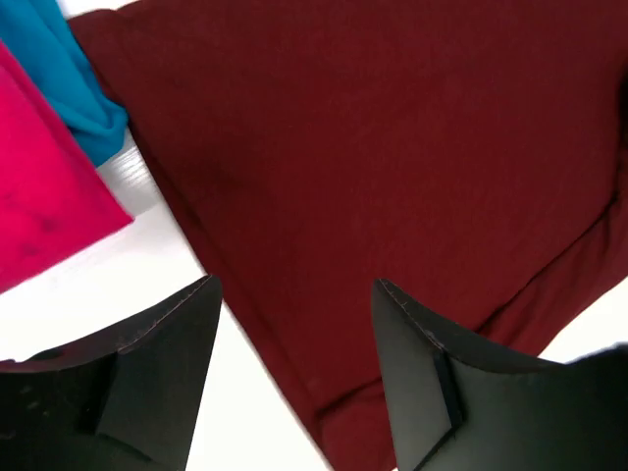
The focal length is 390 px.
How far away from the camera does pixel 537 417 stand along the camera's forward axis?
0.158ft

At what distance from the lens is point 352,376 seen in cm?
30.6

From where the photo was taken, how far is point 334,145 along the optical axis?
0.850 feet

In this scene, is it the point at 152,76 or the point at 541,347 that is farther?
the point at 541,347

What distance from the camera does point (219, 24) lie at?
0.719 ft

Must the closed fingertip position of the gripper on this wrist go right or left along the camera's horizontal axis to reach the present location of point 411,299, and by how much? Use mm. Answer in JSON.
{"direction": "right", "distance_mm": 36}

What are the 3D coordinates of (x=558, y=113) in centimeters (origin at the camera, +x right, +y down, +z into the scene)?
(21.2, -10.9, 32.2)

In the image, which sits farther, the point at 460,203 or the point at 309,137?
the point at 460,203

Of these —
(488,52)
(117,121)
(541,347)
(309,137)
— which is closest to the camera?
(117,121)

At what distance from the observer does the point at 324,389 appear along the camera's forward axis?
0.299 meters

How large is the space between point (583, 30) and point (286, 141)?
0.894 feet

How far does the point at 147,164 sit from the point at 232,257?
0.249 feet

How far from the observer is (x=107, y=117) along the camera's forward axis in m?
0.199

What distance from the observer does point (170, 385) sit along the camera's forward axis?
0.099 metres

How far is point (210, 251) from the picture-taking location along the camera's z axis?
245 mm

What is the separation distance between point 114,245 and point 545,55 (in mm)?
349

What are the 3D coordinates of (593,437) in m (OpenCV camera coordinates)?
(0.029, 0.020, 0.039)

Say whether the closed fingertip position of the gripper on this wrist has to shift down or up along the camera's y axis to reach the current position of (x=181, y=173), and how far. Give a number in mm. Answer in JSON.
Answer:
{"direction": "up", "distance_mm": 58}

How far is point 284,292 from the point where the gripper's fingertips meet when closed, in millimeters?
121

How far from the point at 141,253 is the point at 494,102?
27.9cm

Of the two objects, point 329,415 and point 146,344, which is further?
point 329,415

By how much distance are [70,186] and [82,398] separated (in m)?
0.130

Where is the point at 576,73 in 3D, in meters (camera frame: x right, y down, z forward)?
(0.225, -0.142, 0.319)

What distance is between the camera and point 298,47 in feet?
0.776

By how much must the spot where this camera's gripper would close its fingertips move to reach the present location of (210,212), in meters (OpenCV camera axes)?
(-0.056, -0.035, 0.090)

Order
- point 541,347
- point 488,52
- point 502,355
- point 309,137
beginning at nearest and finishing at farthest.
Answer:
1. point 502,355
2. point 309,137
3. point 488,52
4. point 541,347

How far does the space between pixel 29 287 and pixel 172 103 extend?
5.21 inches
